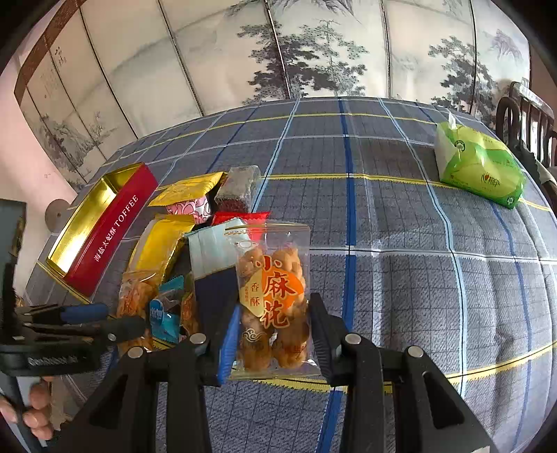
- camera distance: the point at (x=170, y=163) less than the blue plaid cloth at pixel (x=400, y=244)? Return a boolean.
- False
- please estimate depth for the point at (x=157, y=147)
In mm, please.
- 478 mm.
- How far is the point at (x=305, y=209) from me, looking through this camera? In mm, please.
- 219 mm.
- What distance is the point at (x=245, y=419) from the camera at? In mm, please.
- 112 mm.
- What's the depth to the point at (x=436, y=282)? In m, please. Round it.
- 0.14 m.
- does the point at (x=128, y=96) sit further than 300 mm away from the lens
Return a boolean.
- True
